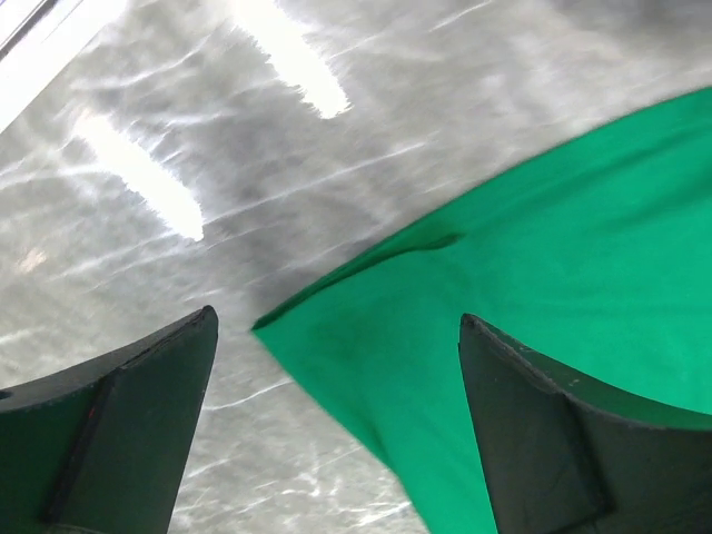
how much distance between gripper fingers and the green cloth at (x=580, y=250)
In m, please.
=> 0.182
